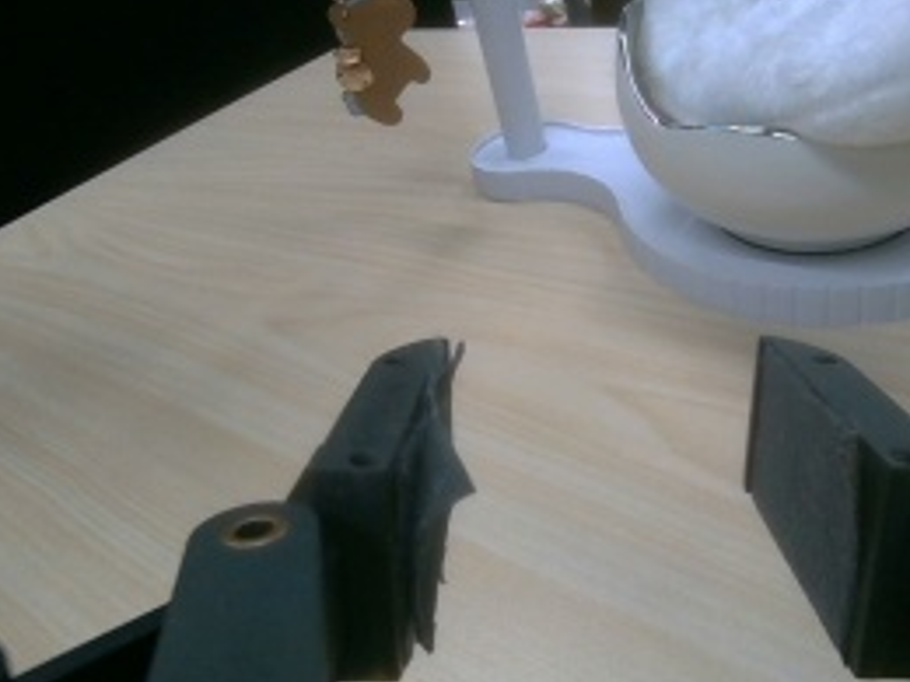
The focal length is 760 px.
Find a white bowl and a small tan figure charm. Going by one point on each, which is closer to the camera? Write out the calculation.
White bowl: pixel (796, 194), depth ~ 22.1 cm
Small tan figure charm: pixel (379, 64), depth ~ 31.2 cm
Compare the depths: 22.1 < 31.2
Closer: white bowl
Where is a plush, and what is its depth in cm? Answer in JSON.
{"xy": [838, 33], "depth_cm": 19.0}
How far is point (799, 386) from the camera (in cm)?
8.8
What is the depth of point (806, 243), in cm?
25.2
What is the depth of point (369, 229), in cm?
37.3
